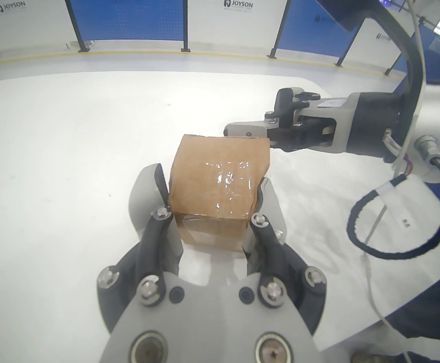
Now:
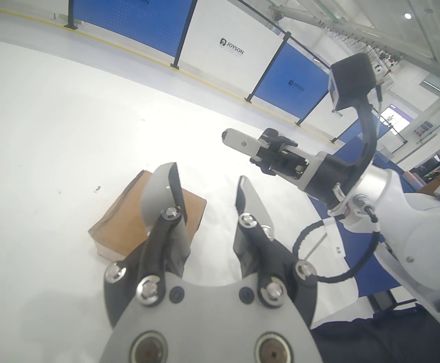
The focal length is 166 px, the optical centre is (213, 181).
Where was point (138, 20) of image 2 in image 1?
[138, 17]
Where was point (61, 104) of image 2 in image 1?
[90, 115]
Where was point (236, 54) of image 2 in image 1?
[245, 9]
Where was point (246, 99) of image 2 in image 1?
[269, 56]
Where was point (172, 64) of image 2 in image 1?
[182, 49]
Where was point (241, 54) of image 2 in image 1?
[251, 8]
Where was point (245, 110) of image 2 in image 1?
[271, 68]
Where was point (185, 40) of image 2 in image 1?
[188, 18]
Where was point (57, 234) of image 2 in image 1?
[116, 236]
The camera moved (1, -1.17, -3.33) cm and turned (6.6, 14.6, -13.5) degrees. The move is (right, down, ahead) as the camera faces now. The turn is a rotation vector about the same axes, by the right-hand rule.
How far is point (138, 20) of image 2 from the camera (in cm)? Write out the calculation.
In image 1: (138, 17)
Lens distortion: too large to triangulate
Estimated depth ≈ 212.6 cm
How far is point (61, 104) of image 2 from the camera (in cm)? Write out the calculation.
In image 1: (90, 115)
Lens distortion: too large to triangulate
Estimated depth ≈ 29.2 cm
